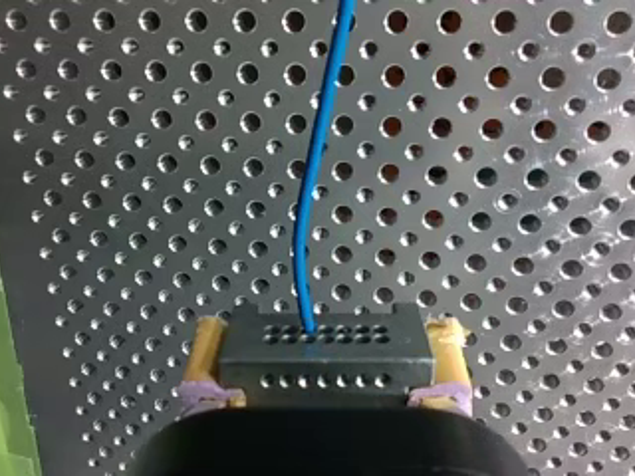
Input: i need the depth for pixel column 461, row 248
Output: 26.1 cm.
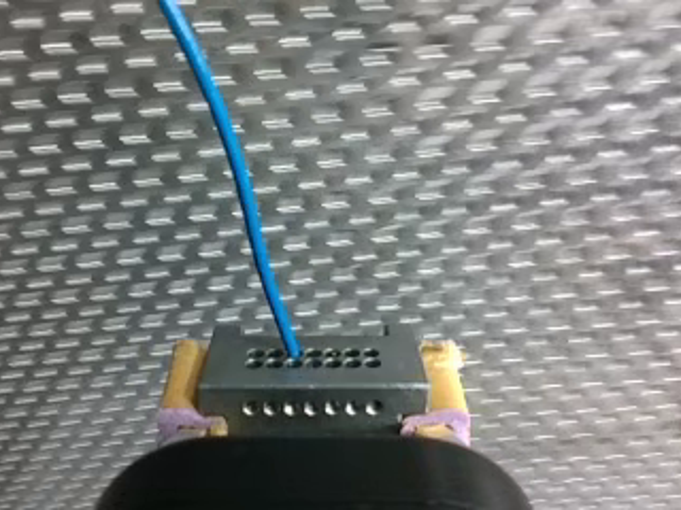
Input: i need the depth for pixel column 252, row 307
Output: 30.9 cm.
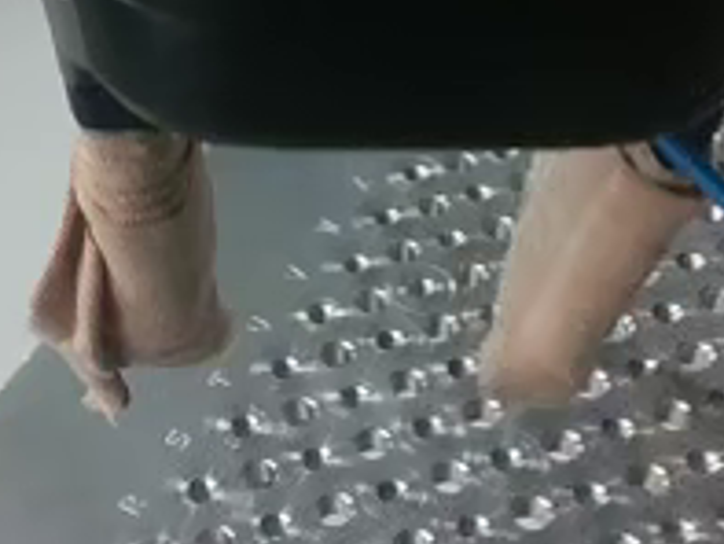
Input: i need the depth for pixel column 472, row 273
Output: 30.8 cm.
